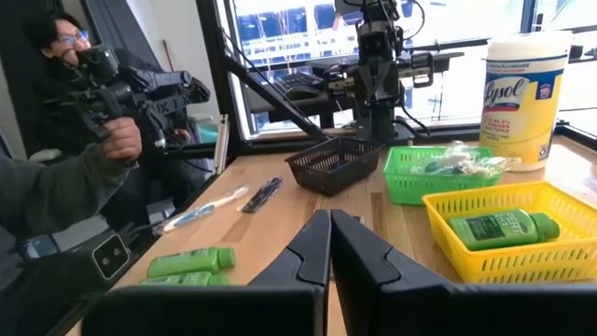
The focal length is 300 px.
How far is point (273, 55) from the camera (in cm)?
321.2
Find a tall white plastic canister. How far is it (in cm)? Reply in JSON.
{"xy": [527, 56], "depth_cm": 44.0}
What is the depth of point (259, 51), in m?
3.23
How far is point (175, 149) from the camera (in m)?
0.82
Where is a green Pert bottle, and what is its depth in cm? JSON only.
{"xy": [198, 278], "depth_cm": 32.5}
